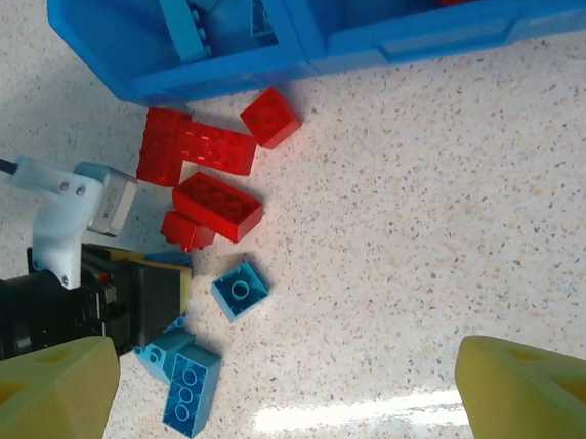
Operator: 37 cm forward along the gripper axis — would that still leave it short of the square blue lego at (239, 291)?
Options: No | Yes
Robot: No
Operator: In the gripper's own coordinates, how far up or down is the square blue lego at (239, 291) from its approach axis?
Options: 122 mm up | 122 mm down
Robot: 122 mm down
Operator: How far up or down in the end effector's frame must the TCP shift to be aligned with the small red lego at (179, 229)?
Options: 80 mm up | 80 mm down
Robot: 80 mm down
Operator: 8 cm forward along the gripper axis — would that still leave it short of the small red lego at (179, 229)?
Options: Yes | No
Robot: Yes
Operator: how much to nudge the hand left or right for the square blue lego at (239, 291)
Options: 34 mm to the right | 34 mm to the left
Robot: 34 mm to the left
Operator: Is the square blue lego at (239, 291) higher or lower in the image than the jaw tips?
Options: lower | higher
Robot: higher
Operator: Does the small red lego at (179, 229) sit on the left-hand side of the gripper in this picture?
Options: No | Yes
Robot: Yes
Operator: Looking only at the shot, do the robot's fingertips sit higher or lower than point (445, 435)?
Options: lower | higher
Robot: higher
